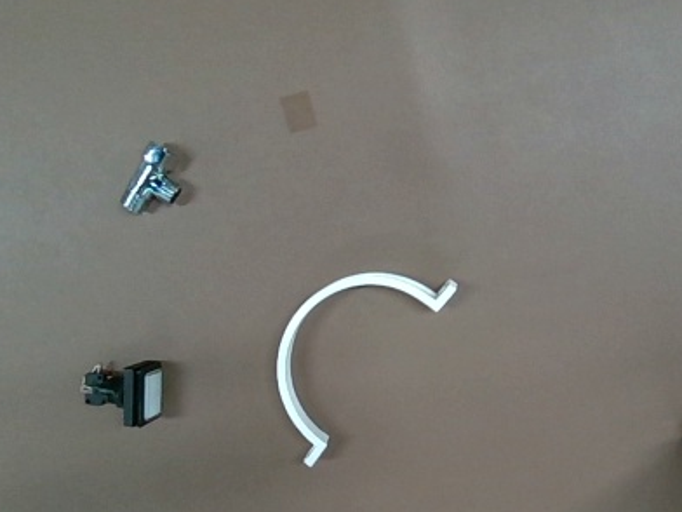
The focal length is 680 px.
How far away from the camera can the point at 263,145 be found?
0.578 m

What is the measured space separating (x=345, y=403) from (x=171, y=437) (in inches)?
6.14

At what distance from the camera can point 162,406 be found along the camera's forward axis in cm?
60.1

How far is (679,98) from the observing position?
1.777 ft

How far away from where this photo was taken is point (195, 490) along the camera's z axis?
60.4cm

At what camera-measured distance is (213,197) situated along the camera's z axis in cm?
58.5

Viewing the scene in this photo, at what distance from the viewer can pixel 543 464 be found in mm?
572

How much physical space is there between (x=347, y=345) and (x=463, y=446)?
0.137 m

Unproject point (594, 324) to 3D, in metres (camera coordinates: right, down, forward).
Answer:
(0.219, 0.059, 0.560)

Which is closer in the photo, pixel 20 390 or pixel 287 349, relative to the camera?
pixel 287 349

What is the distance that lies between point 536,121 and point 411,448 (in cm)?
30.1

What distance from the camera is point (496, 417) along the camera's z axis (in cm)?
57.4

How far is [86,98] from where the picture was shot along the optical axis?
23.19 inches

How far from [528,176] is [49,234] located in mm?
406

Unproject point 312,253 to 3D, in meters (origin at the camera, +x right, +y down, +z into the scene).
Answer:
(-0.023, -0.002, 0.580)

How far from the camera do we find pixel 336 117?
570 mm

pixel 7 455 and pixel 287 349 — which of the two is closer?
pixel 287 349

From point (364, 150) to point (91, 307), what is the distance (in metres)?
0.268

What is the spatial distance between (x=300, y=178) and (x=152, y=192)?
0.395 feet

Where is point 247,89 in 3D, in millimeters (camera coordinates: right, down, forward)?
(-75, -136, 576)
